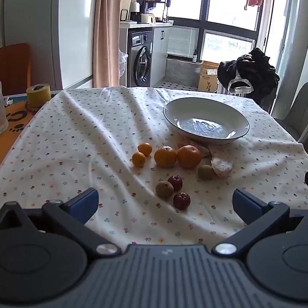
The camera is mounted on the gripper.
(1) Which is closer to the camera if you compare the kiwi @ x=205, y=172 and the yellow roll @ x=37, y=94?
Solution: the kiwi
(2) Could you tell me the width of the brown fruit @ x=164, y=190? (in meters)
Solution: 0.028 meters
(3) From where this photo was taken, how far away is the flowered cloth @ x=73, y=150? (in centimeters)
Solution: 37.0 centimeters
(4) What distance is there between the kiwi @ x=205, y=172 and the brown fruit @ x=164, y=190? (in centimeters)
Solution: 8.4 centimeters
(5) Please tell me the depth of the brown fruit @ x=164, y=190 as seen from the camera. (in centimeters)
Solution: 29.6 centimeters
